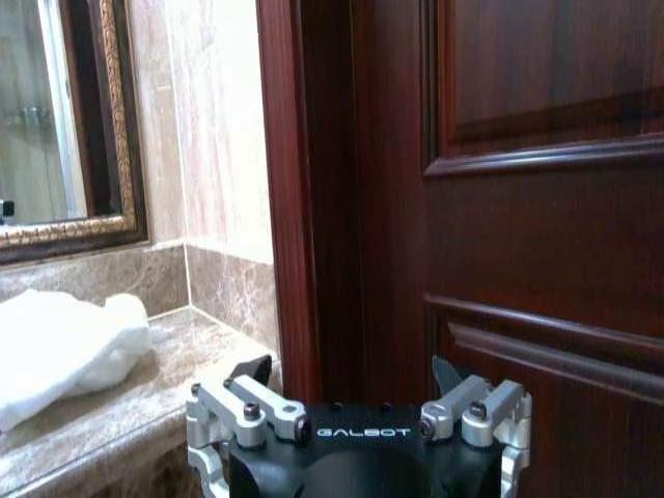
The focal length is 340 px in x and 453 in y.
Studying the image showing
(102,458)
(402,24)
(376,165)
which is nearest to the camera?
(102,458)

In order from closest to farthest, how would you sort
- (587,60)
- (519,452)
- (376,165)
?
(519,452) → (587,60) → (376,165)

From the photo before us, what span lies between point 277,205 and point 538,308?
35.8 centimetres

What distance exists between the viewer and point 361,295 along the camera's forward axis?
56.2cm

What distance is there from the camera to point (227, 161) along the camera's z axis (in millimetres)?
643

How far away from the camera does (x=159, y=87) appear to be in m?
0.76

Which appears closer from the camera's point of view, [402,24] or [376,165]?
[402,24]

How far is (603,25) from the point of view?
318 millimetres

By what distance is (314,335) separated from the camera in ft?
1.69

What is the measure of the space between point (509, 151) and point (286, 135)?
0.946 feet

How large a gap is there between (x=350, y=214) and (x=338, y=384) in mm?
206

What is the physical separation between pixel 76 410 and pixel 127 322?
10.3 cm

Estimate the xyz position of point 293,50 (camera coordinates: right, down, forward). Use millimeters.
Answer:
(-59, -206, 461)

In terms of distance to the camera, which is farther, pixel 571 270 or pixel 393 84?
pixel 393 84

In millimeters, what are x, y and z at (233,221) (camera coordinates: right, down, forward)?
(-196, -44, 648)

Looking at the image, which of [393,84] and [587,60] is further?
[393,84]

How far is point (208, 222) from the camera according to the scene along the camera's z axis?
0.73 m

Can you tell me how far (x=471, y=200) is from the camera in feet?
1.38

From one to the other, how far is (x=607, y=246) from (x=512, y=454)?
262 millimetres

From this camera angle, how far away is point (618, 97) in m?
0.32

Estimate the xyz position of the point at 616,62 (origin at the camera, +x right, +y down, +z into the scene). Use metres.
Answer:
(0.260, -0.131, 0.313)

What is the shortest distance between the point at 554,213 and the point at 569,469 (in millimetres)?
219

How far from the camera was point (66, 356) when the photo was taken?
0.42 m
